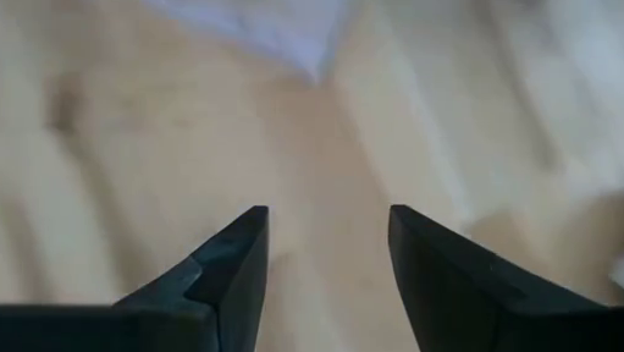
Operator: Which of the two, pixel column 556, row 75 or pixel column 66, row 284, is further from the camera?
Robot: Pixel column 556, row 75
Operator: Does pixel column 487, row 92 sit beyond the 0.12 m mark from the camera? Yes or no?
Robot: Yes
Operator: What's the distance to pixel column 274, row 249 from the camera position?
Robot: 0.190 m
Operator: Need the farther of pixel column 172, row 148 and pixel column 618, row 259 from the camera.
Robot: Pixel column 618, row 259
Operator: distance from pixel column 172, row 148 to pixel column 274, row 249?
Robot: 0.068 m
Operator: Along the viewing direction, how far away is pixel column 231, row 303?
Robot: 0.064 m
